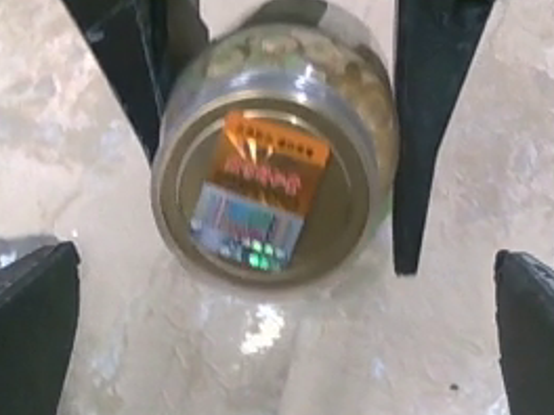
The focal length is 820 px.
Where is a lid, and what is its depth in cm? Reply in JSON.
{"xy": [263, 179], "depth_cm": 14.0}
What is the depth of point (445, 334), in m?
0.35
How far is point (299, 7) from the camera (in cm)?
19.7
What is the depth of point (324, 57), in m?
0.16
